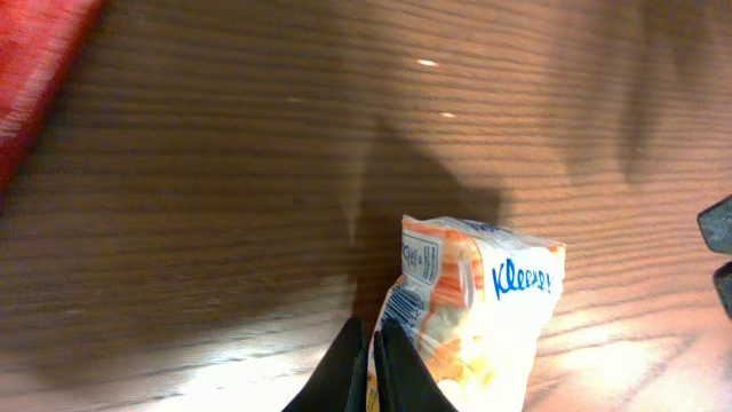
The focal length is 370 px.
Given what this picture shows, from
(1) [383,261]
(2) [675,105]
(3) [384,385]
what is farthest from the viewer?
(2) [675,105]

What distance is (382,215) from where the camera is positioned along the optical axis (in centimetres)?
11.8

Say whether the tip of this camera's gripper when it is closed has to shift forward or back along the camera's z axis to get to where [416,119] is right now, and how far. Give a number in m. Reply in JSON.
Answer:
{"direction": "forward", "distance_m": 0.023}

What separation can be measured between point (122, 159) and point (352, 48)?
0.067 m

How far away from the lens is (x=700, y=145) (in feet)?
0.620

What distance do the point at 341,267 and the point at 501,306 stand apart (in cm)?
4.7

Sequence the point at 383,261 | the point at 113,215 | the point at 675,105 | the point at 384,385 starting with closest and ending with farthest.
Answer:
the point at 384,385 < the point at 113,215 < the point at 383,261 < the point at 675,105

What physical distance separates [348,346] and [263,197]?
47 millimetres

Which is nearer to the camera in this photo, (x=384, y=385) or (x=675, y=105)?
(x=384, y=385)

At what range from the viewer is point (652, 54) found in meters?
0.164

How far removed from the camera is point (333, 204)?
111 mm

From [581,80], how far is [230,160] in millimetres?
137

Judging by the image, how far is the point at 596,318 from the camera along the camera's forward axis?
0.171 metres

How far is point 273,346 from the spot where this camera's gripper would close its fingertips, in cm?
3.1

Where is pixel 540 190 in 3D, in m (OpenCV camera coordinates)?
(0.067, -0.006, 0.145)

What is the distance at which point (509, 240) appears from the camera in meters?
0.099

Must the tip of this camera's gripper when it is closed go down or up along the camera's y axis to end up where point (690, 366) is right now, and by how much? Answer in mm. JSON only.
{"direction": "down", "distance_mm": 59}

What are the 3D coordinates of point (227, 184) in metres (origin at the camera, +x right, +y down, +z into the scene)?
(-0.037, -0.006, 0.097)

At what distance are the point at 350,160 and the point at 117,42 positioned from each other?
6.3cm

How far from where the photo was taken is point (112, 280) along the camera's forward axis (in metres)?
0.089

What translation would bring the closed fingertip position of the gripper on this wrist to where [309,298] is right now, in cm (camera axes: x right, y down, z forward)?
(-1.7, -0.6, 1.6)

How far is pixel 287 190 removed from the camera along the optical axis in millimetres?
104

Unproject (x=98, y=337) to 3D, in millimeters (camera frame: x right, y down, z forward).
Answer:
(-66, 32, 90)

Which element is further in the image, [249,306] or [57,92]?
[249,306]

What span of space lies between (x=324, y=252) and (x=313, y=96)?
0.148 feet

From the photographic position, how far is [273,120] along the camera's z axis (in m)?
0.100

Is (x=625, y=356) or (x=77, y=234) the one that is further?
(x=625, y=356)
